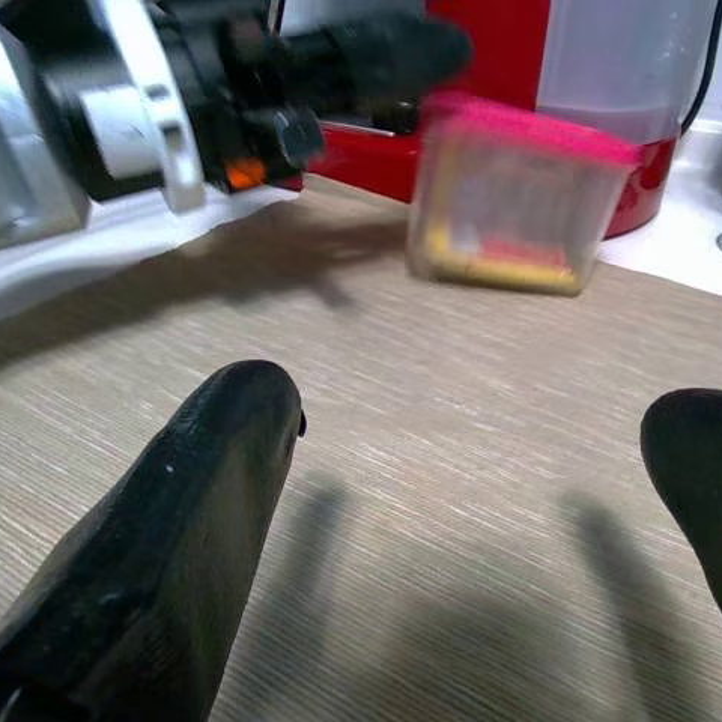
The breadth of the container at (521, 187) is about 3.4 inches.
